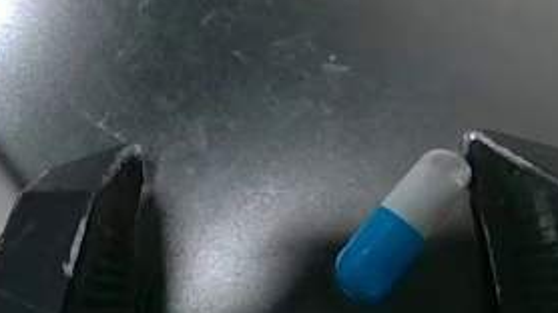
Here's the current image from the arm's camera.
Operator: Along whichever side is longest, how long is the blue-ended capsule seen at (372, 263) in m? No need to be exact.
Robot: 0.02 m
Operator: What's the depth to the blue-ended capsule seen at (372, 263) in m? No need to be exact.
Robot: 0.10 m
